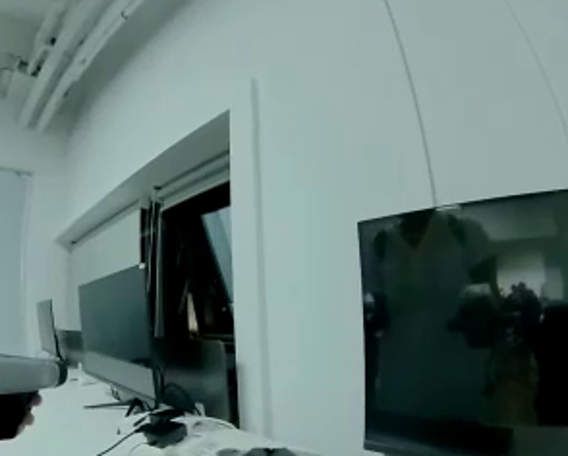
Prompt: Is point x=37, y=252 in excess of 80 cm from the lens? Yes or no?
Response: Yes

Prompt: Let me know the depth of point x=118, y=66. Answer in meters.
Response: 1.927 m

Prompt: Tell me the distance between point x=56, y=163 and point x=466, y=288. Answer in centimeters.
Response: 312.3 cm

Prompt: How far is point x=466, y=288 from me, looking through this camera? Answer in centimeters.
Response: 34.7 cm

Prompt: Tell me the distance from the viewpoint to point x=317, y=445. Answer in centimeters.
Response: 60.6 cm

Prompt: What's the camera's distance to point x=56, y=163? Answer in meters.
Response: 2.324 m

